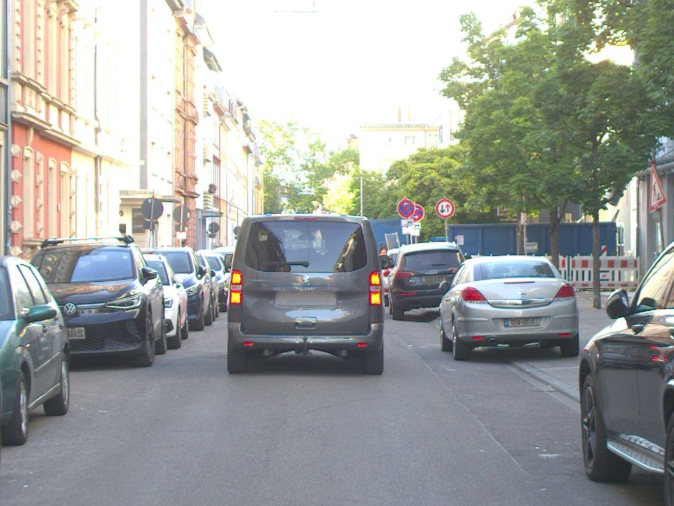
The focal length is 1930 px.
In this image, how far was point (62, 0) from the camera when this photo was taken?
46772 mm

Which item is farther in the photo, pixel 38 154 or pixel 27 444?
pixel 38 154

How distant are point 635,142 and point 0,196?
1481 cm

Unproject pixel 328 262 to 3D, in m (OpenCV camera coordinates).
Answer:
(-0.09, 0.11, 21.89)

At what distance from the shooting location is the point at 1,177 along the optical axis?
38008mm

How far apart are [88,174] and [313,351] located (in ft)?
101

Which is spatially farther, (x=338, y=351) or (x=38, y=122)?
(x=38, y=122)

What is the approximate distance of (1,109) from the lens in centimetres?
3823

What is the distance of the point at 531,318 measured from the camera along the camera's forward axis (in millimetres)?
25590

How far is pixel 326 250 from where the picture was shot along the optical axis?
21898 mm

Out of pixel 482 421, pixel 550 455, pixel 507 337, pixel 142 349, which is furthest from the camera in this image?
pixel 507 337

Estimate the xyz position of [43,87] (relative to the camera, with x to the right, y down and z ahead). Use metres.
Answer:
(-6.45, -3.61, 42.37)

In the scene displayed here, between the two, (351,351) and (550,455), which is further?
(351,351)

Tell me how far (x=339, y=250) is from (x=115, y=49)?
122 ft

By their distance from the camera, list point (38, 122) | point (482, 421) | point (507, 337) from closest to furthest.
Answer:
point (482, 421) → point (507, 337) → point (38, 122)

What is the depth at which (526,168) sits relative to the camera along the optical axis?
5111cm

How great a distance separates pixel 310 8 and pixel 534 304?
921 inches

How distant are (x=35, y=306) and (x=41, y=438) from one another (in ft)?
3.63

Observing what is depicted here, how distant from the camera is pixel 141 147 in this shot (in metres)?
63.7

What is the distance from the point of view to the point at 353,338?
2183 centimetres

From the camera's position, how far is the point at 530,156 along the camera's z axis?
49.7m

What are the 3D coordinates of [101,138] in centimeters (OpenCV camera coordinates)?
(-660, -319, 5410)

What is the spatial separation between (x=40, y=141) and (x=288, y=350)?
21571mm
